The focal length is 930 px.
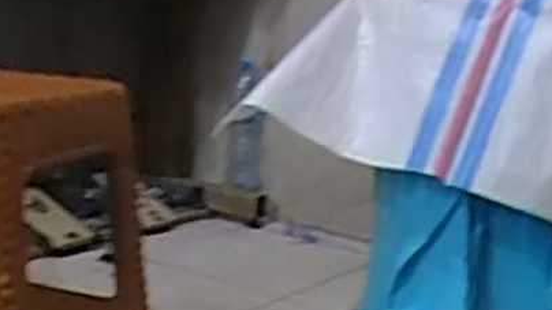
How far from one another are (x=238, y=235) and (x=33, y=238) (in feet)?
1.509

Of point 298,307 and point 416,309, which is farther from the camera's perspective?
point 298,307

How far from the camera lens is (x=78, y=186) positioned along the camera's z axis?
2.054m

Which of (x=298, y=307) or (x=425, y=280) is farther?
(x=298, y=307)

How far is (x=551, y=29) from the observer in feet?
4.472

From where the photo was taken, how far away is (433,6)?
1293 millimetres

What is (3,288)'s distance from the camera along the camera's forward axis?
0.898 m

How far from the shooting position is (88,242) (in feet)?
6.005

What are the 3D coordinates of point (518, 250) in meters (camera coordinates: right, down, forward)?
(0.315, 0.125, 1.208)

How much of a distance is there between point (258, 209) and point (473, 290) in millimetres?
1017

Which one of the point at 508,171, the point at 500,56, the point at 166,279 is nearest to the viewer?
the point at 508,171

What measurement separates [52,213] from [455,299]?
92.1cm

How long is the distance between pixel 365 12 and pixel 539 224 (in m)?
0.345

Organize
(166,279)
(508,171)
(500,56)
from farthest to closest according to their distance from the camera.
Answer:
(166,279) > (500,56) > (508,171)

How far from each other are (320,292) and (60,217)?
549mm

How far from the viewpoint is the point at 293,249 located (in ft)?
6.839

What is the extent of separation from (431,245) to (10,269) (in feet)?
1.897

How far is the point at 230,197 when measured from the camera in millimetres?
2163

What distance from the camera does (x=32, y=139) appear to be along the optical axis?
0.957m

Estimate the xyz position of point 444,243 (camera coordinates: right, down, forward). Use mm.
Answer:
(224, 118, 1233)

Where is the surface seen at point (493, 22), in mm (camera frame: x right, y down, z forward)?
(340, -205, 1483)

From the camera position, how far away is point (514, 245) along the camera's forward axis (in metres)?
1.209

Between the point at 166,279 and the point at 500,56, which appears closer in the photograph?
the point at 500,56
